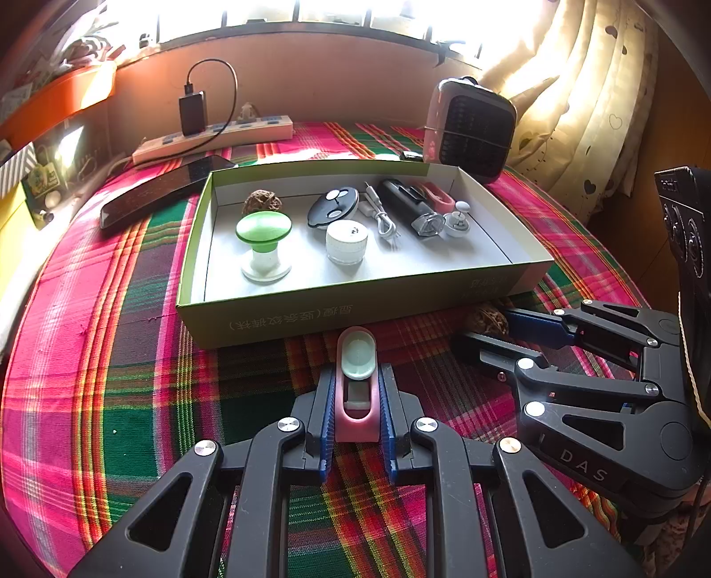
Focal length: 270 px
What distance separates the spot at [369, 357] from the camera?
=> 113 millimeters
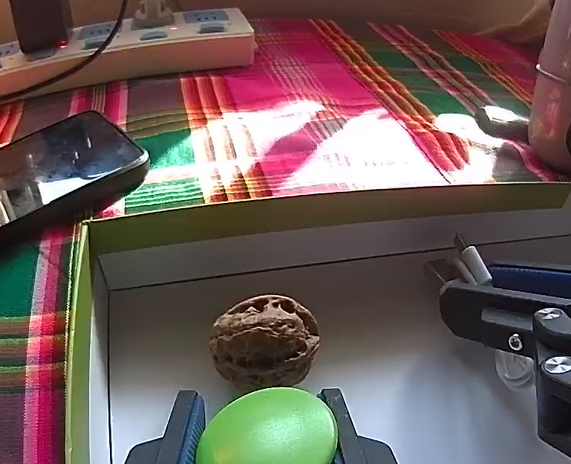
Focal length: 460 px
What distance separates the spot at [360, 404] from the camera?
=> 136 millimeters
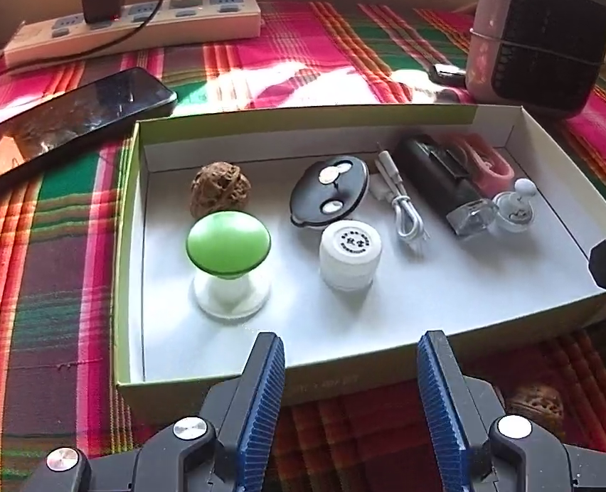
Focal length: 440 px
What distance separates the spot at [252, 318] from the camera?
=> 181 millimeters
